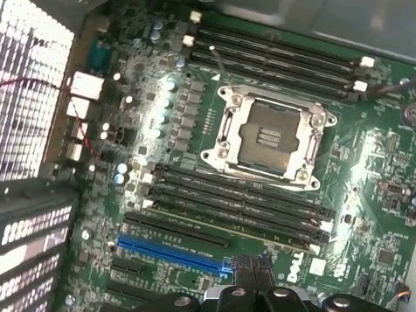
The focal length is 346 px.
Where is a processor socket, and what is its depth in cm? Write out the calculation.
Location: (266, 131)
Endpoints: (220, 126), (317, 150)
Span in the image = sqrt((317 - 220)^2 + (150 - 126)^2) = 100 px
True span ≈ 8.4 cm
Depth = focal length * true span / span in the image = 346 * 8.4 / 100 = 29.1 cm
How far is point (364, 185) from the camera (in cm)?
29.1
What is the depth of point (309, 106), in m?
0.291
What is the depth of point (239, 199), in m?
0.289
